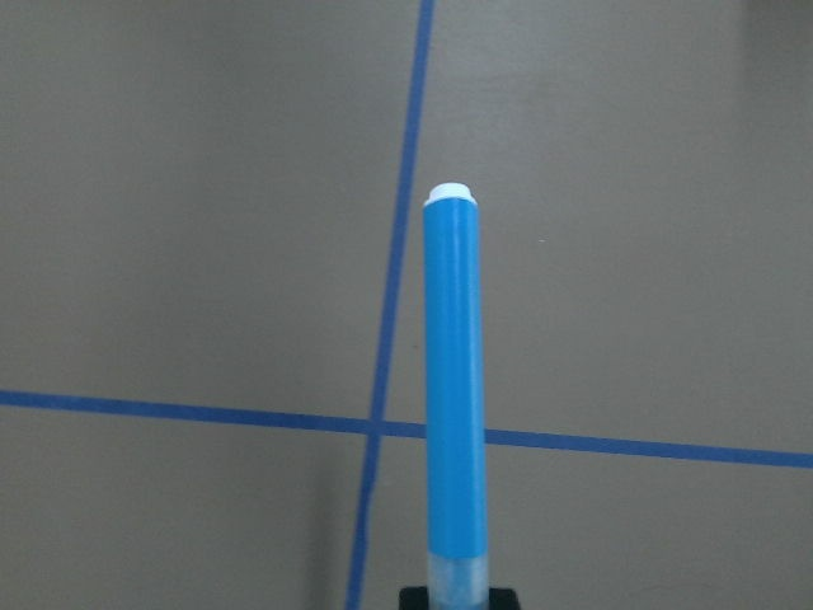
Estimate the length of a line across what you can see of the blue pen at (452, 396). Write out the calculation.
Real size ≈ 1.3 cm
Edge pixels: (427, 397), (481, 396)
Size in the image = √((481 − 427)² + (397 − 396)²) = 54 px
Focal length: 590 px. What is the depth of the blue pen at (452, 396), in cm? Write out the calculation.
Distance from the camera = focal length × real size / size in the image = 590 × 1.3 / 54 = 14.2 cm
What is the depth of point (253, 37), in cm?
41.4
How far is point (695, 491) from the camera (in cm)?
40.1
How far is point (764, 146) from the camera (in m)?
0.42
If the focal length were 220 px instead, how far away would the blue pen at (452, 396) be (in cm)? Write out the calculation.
Distance from the camera = focal length × real size / size in the image = 220 × 1.3 / 54 = 5.3 cm
